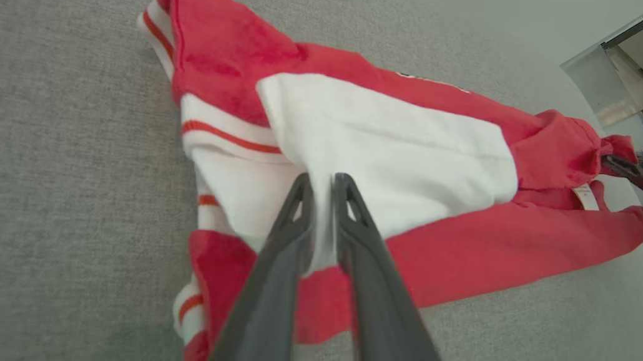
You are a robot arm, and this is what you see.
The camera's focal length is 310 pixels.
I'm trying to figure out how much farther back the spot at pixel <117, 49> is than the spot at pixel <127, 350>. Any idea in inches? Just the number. 1.0
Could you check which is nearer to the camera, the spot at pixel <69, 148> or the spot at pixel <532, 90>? spot at pixel <69, 148>
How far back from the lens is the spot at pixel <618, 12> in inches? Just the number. 30.7
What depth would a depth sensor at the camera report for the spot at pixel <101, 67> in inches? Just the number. 4.8
